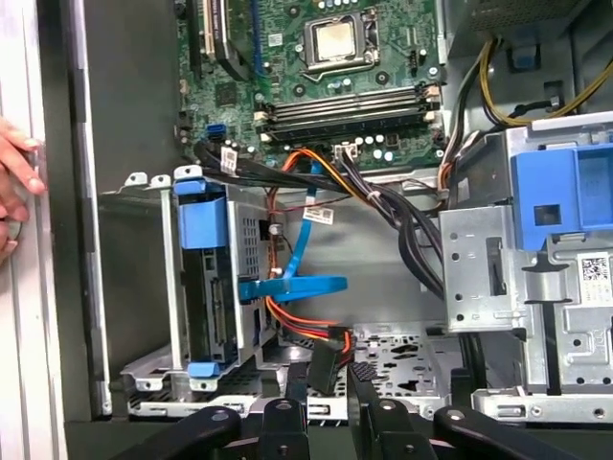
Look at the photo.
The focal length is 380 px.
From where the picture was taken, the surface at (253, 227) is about 0.265 m away.
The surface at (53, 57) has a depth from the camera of 0.219 m.
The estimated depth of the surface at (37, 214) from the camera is 0.429 m.
